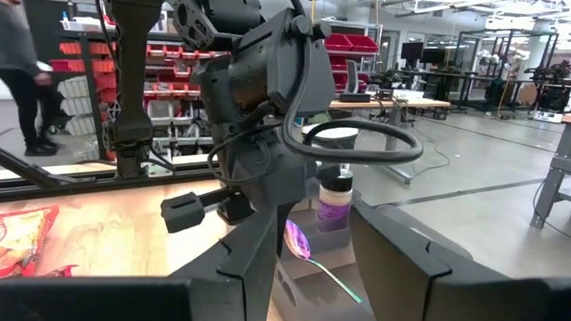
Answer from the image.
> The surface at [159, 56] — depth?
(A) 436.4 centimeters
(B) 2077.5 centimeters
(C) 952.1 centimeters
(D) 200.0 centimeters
(D) 200.0 centimeters
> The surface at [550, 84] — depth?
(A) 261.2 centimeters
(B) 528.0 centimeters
(B) 528.0 centimeters
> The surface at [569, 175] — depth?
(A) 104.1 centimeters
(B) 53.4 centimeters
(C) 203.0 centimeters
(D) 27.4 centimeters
(C) 203.0 centimeters
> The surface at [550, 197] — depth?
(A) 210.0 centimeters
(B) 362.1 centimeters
(A) 210.0 centimeters
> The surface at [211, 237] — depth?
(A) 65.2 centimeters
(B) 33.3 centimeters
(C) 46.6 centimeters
(C) 46.6 centimeters
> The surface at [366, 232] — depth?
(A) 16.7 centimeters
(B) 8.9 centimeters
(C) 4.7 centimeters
(B) 8.9 centimeters
